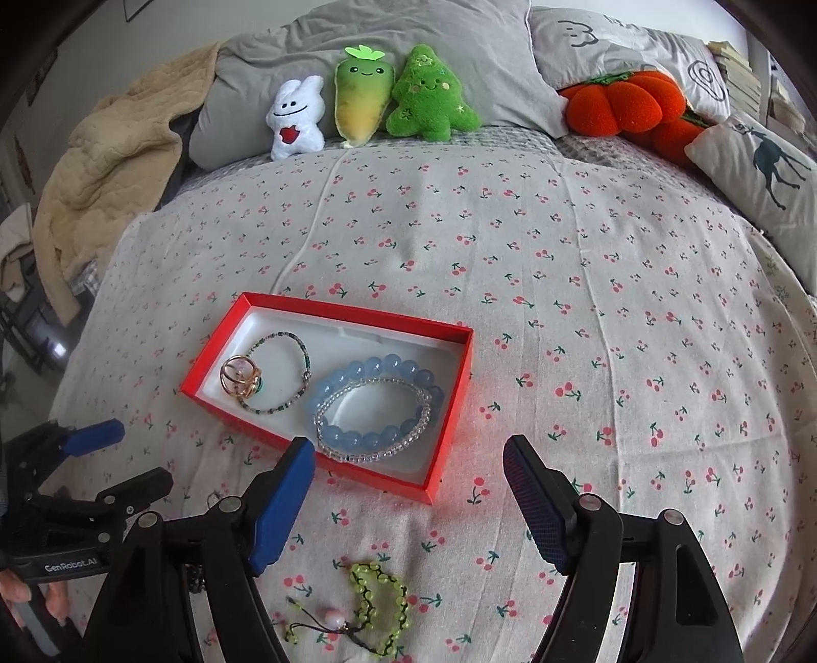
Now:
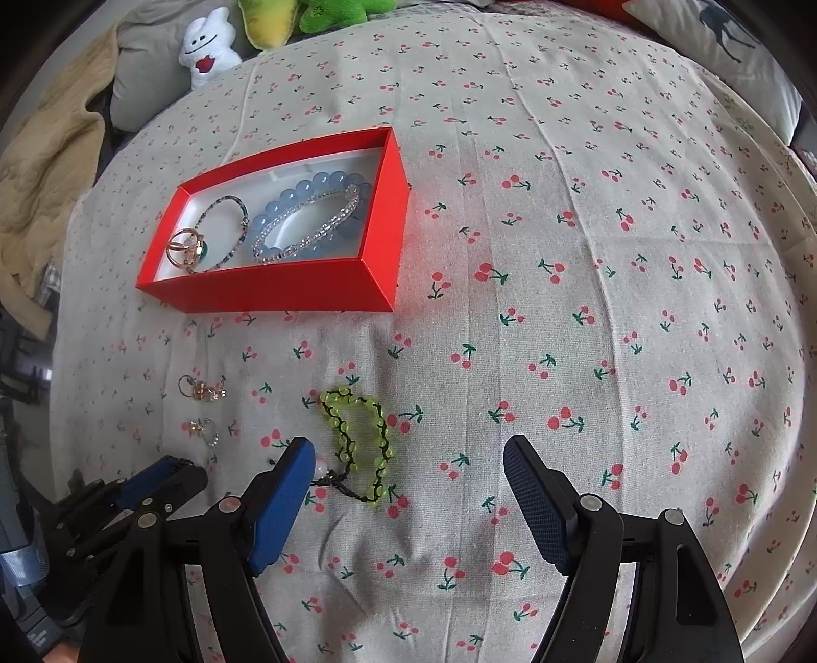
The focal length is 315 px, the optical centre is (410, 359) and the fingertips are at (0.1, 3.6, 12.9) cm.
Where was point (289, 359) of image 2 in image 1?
[325, 521]
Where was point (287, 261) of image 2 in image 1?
[353, 465]
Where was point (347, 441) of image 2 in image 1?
[369, 607]
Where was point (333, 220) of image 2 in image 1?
[405, 438]
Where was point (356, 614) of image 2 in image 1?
out of view
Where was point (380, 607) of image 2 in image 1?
out of view
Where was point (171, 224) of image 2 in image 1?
[227, 332]
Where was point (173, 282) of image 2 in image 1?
[221, 410]
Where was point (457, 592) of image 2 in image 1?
out of view
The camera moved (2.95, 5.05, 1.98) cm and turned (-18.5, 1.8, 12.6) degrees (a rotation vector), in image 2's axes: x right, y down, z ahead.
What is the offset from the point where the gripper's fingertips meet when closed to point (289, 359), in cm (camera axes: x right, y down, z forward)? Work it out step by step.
Match in image 1: (325, 521)
Lens distortion: too large to triangulate
Depth: about 17.4 cm
Right of the camera: about -7.0 cm
Down from the camera: about 0.0 cm
From the fingertips = (right, down, depth) - fingertips = (-7.0, 0.0, 17.4) - (0.1, 3.6, 12.9) = (-7.1, -3.6, 4.5) cm
Between the fingers? no
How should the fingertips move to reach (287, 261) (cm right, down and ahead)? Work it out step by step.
Match in image 1: (353, 465)
Lens distortion: too large to triangulate
Depth: about 12.6 cm
Right of the camera: about -5.4 cm
Down from the camera: about -4.3 cm
From the fingertips = (right, down, depth) - fingertips = (-5.4, -4.3, 12.6) - (0.1, 3.6, 12.9) = (-5.5, -7.9, -0.3) cm
Between the fingers? no
